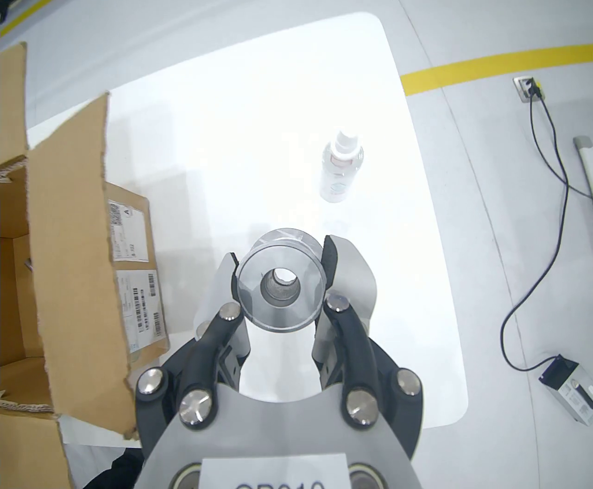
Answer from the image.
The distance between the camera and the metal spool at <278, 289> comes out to 0.114 m.
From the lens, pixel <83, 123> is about 0.150 m away.
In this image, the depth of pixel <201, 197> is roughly 0.328 m.
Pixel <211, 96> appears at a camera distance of 0.337 m.
